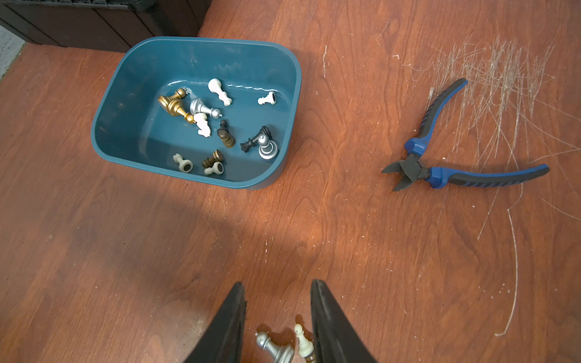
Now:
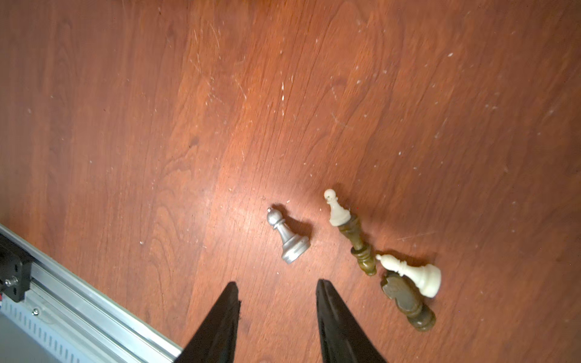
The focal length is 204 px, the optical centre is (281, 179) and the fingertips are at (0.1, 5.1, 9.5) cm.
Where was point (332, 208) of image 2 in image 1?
[300, 341]
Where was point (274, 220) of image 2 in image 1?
[262, 341]
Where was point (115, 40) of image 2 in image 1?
[149, 195]
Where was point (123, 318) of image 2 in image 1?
out of view
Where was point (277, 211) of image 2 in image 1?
[263, 333]
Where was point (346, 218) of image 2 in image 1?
[310, 350]
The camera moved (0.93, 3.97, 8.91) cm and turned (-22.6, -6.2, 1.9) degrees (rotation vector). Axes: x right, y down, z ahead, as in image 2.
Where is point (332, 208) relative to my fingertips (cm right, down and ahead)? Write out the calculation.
Same point in image 1: (300, 341)
Lens distortion: small, but non-square pixels can throw off triangulation
Depth ≈ 14.9 cm
Right of the camera = (x - centre x) * depth / focal length = (332 - 281) * 14.9 / 204 = 3.7 cm
Down from the camera = (y - centre y) * depth / focal length = (208 - 179) * 14.9 / 204 = 2.1 cm
From the fingertips = (right, down, depth) - fingertips = (3.7, 2.1, 14.9) - (0.1, 5.1, 9.5) = (3.6, -3.0, 5.4) cm
Would the fingertips close on that exact spot? no
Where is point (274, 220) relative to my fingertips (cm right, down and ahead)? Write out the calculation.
Same point in image 1: (262, 341)
Lens distortion: small, but non-square pixels can throw off triangulation
Depth ≈ 16.6 cm
Right of the camera ≈ -0.6 cm
Down from the camera ≈ 3.1 cm
From the fingertips = (right, down, depth) - fingertips = (-0.6, 3.1, 16.6) - (0.1, 5.1, 9.5) = (-0.7, -2.0, 7.1) cm
Would the fingertips close on that exact spot? no
